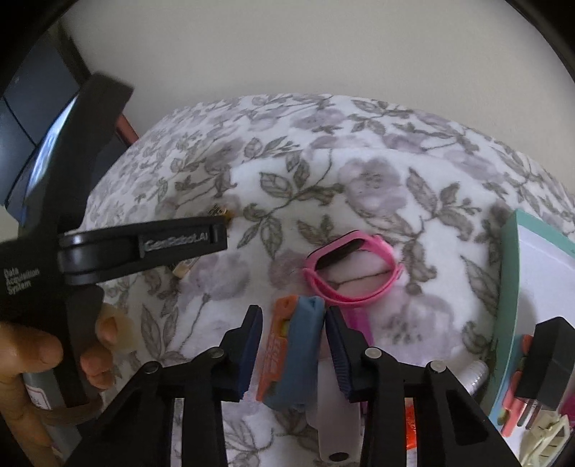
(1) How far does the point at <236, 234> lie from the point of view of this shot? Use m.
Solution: 0.195 m.
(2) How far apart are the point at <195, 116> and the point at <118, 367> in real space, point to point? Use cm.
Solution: 50.9 cm.
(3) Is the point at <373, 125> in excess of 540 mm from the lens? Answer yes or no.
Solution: No.
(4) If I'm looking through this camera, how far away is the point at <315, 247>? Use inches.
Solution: 6.6 in.
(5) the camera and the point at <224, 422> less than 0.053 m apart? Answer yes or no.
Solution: No.
